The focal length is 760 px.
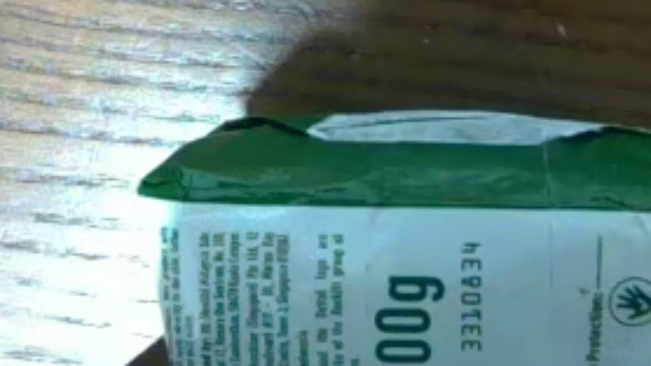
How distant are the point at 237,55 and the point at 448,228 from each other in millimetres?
42

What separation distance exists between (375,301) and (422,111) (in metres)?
0.03

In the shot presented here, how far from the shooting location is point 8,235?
11.1cm

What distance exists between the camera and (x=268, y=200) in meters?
0.07

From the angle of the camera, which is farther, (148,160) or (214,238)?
(148,160)

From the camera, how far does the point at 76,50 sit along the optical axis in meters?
0.10

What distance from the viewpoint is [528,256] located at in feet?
0.21

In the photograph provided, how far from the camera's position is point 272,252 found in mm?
68

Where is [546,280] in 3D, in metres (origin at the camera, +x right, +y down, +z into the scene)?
(0.019, 0.008, 0.065)

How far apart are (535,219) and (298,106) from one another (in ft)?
0.13

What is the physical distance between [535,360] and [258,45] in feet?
0.17

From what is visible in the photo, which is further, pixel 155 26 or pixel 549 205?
pixel 155 26

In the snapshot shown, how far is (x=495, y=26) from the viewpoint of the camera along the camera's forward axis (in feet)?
0.29

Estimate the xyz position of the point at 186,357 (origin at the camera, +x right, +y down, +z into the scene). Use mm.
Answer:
(-12, 15, 73)

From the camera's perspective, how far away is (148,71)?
9.9 centimetres

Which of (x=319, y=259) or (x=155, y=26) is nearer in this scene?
(x=319, y=259)

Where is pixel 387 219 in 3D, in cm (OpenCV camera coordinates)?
(0.5, 0.3, 6.6)

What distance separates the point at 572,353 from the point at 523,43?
0.124 feet

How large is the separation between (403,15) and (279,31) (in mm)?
15

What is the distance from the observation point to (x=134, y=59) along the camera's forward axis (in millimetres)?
99

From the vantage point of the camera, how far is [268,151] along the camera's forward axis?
0.248 ft
